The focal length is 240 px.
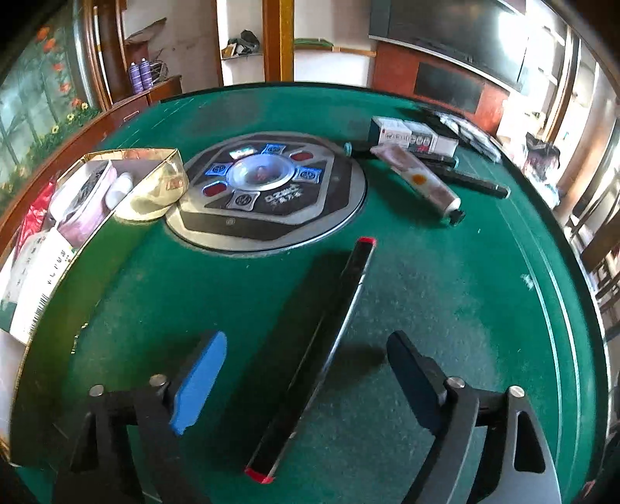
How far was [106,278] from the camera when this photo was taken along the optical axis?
0.435 feet

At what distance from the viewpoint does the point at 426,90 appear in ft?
3.581

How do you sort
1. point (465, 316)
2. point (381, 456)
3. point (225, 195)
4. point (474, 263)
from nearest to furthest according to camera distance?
point (381, 456) < point (465, 316) < point (474, 263) < point (225, 195)

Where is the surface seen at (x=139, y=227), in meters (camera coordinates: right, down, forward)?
(-0.134, -0.032, 0.155)

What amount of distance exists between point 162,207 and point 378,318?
0.617 ft

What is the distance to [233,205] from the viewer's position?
0.594ft

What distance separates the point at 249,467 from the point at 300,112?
40.5 centimetres

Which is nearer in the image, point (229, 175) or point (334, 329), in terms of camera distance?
point (334, 329)

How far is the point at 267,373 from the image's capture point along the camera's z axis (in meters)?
0.112

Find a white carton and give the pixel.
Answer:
[35, 279]

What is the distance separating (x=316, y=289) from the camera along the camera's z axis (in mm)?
141

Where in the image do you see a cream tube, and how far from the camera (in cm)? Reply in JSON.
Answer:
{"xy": [419, 178], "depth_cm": 18.2}

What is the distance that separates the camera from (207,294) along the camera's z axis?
0.447 feet

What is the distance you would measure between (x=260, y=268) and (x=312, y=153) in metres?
0.149

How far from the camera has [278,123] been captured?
284mm

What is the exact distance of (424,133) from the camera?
0.217 metres

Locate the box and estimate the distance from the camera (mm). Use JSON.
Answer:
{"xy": [154, 193], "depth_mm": 159}

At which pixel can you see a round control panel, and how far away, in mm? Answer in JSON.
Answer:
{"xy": [267, 186], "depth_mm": 195}

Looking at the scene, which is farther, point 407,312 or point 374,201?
point 374,201

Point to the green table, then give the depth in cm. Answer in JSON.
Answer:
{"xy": [445, 310], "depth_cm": 13.2}

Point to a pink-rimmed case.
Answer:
[83, 202]

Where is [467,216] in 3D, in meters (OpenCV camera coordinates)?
(0.154, -0.048, 0.186)

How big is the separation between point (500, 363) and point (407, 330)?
0.254 feet
